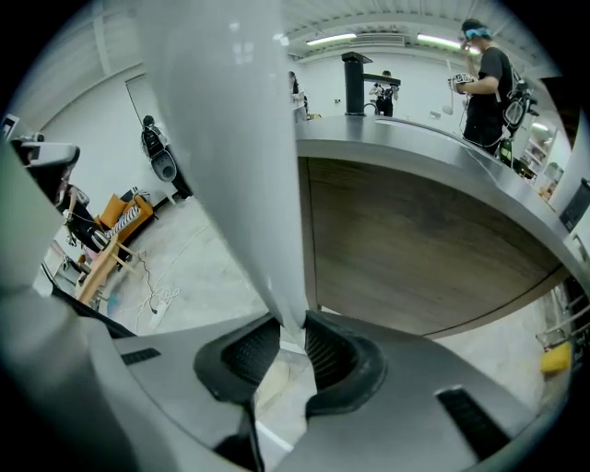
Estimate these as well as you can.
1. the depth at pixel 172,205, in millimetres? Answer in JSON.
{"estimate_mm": 1969}
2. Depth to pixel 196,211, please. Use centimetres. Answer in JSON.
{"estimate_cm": 159.7}
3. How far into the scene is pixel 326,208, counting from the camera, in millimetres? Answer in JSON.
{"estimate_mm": 166}
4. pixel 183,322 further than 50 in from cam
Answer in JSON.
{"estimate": false}
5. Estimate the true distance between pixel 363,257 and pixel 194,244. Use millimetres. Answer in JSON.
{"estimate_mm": 1475}
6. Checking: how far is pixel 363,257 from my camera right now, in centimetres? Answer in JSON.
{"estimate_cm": 18.3}
